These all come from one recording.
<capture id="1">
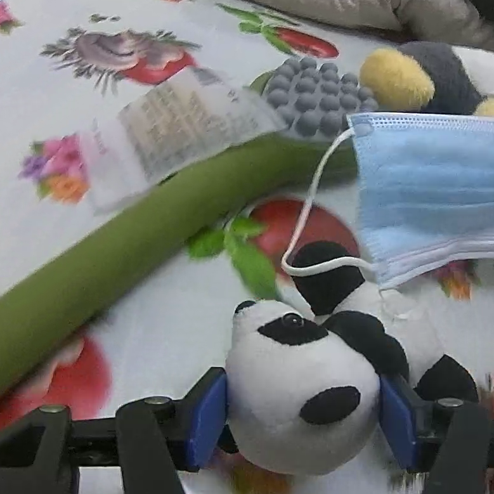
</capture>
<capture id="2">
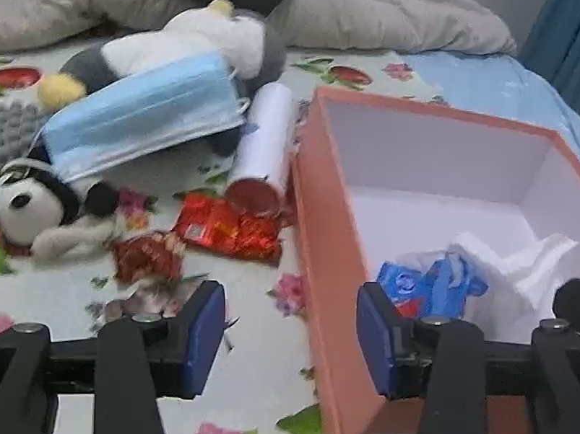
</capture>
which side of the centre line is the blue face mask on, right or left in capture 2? Left.
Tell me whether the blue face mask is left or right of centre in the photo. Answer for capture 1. Right.
